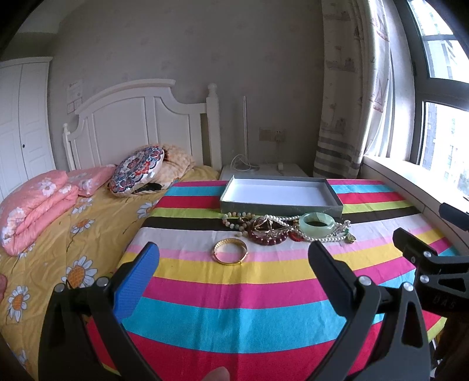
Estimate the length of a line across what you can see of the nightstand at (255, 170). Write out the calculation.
Physical size ≈ 50.9 cm
Endpoints: (221, 172), (300, 169)
Size in pixels = √((300 - 221)² + (172 - 169)²) = 79 px
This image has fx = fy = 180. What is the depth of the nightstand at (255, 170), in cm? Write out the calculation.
Depth = focal length × physical size / size in pixels = 180 × 50.9 / 79 = 116.0 cm
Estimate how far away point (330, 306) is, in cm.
18.8
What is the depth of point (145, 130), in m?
1.122
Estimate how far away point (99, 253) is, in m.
0.478
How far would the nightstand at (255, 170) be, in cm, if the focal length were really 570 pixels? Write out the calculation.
Depth = focal length × physical size / size in pixels = 570 × 50.9 / 79 = 367.3 cm
